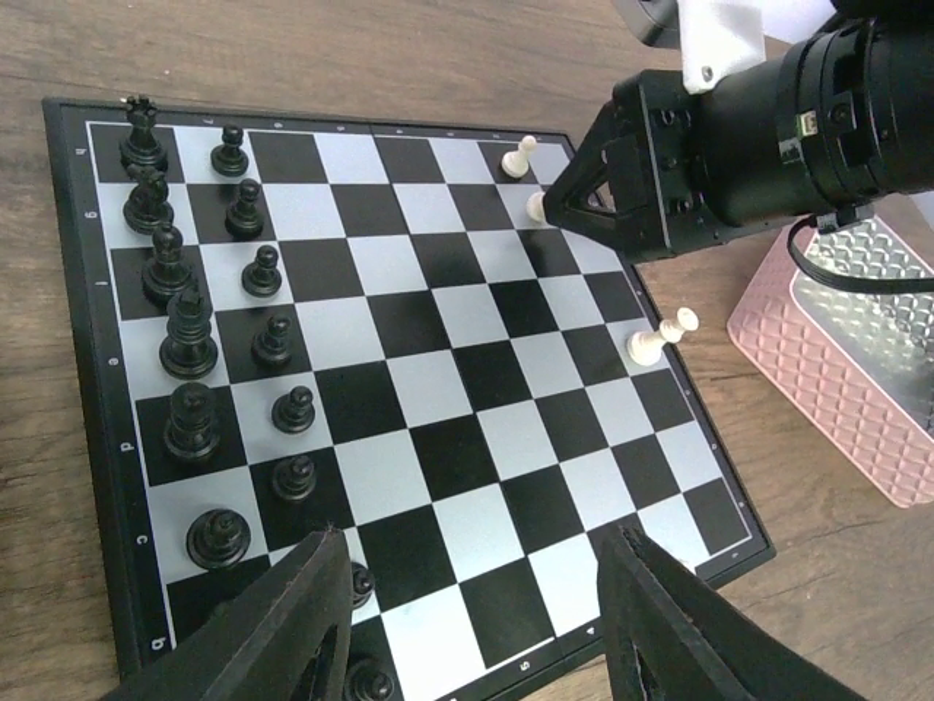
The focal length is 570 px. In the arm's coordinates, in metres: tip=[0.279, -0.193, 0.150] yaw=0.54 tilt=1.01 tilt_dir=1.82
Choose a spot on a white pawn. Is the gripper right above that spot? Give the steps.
White pawn: pixel (644, 346)
Spot straight below the gripper: (327, 623)
Error right in the image ≈ 0.148 m
Error up in the image ≈ 0.135 m
Image right, in the arm's axes = (cos(yaw), sin(yaw)) = (cos(0.54), sin(0.54)) = (0.858, 0.514)
Image up, in the arm's axes = (-sin(yaw), cos(yaw)) = (-0.514, 0.858)
Move = error right · image right + error up · image up = 0.148 · (0.858, 0.514) + 0.135 · (-0.514, 0.858) = (0.058, 0.192) m
Target = tip + move = (0.279, -0.193) + (0.058, 0.192) = (0.337, -0.001) m
Length of the move = √(0.058² + 0.192²) = 0.201 m
Lined up (within 0.02 m)? 0.201 ≥ 0.02, so no
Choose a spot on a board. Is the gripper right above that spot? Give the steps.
Board: pixel (488, 431)
Spot straight below the gripper: (327, 623)
Error right in the image ≈ 0.061 m
Error up in the image ≈ 0.078 m
Image right, in the arm's axes = (cos(yaw), sin(yaw)) = (cos(0.54), sin(0.54)) = (0.858, 0.514)
Image up, in the arm's axes = (-sin(yaw), cos(yaw)) = (-0.514, 0.858)
Move = error right · image right + error up · image up = 0.061 · (0.858, 0.514) + 0.078 · (-0.514, 0.858) = (0.012, 0.098) m
Target = tip + move = (0.279, -0.193) + (0.012, 0.098) = (0.291, -0.095) m
Length of the move = √(0.012² + 0.098²) = 0.099 m
Lined up (within 0.02 m)? 0.099 ≥ 0.02, so no
